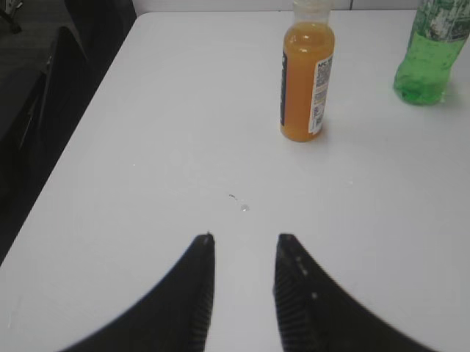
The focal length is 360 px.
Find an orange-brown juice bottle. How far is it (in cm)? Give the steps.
Position in the image: (308, 77)
Edge pixels: (282, 69), (329, 72)
Size in the image = √((329 − 282)² + (72 − 69)²) = 47 px
Physical size ≈ 4.8 cm
Depth = focal length × physical size / size in the image = 360 × 4.8 / 47 = 36.8 cm
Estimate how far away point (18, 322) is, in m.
0.34
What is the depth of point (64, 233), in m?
0.40
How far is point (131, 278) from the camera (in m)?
0.36
